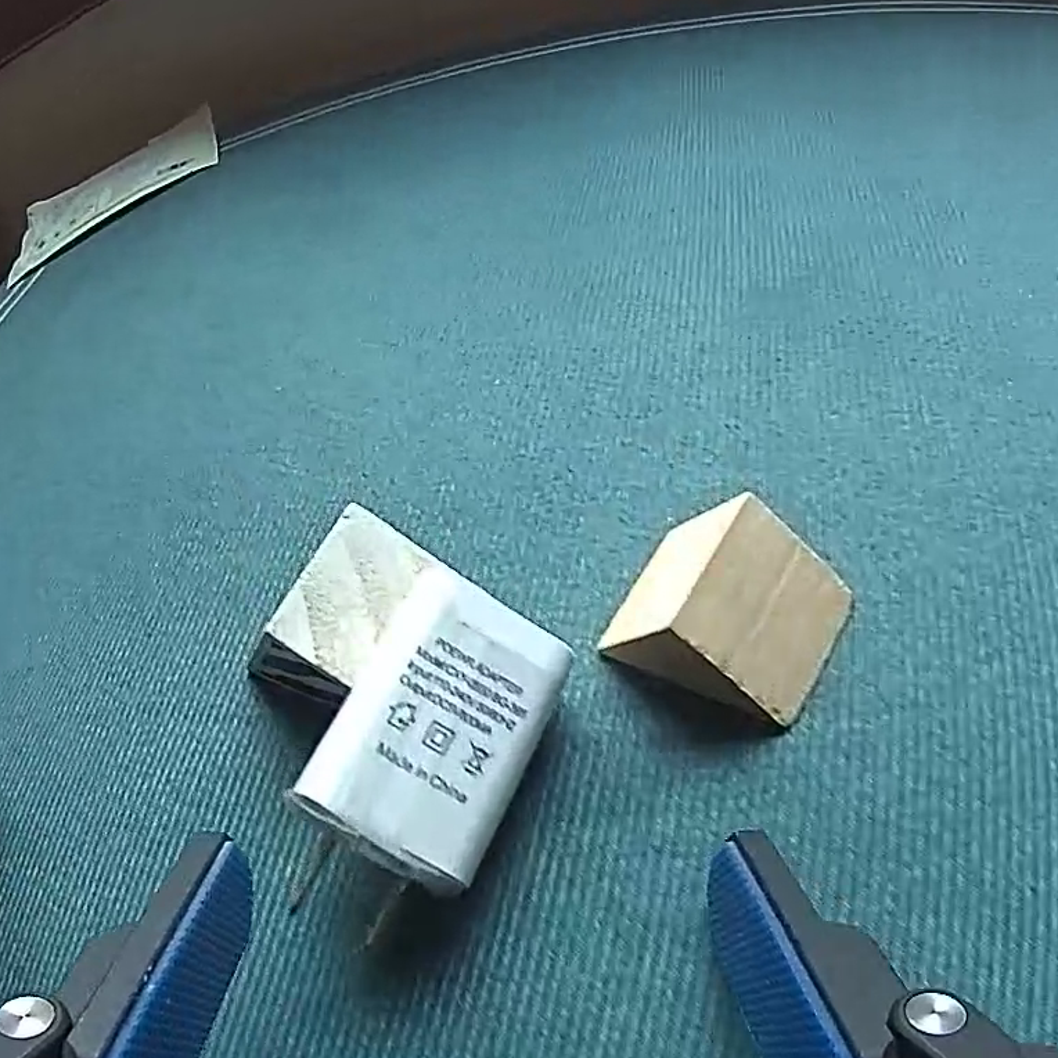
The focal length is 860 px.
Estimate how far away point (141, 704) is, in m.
0.185
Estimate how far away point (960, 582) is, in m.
0.135
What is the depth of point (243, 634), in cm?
18.5
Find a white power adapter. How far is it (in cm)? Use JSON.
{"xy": [423, 756], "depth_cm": 12.5}
